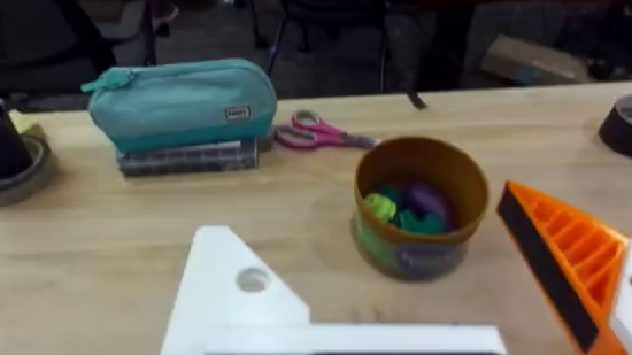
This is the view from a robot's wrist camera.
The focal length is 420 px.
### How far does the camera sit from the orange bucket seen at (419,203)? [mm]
505

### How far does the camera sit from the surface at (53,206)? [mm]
565

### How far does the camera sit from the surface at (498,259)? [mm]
497

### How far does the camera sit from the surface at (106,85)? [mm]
568

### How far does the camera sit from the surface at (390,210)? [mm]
469

